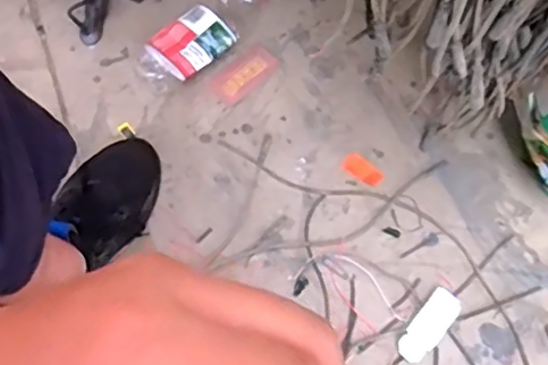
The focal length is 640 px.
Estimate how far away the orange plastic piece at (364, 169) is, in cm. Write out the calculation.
Endpoints: (345, 157), (379, 183)
Actual size ≈ 5.3 cm
Size in pixels = √((379 - 345)² + (183 - 157)²) = 43 px
Distance from the camera = focal length × actual size / size in pixels = 640 × 5.3 / 43 = 78.9 cm
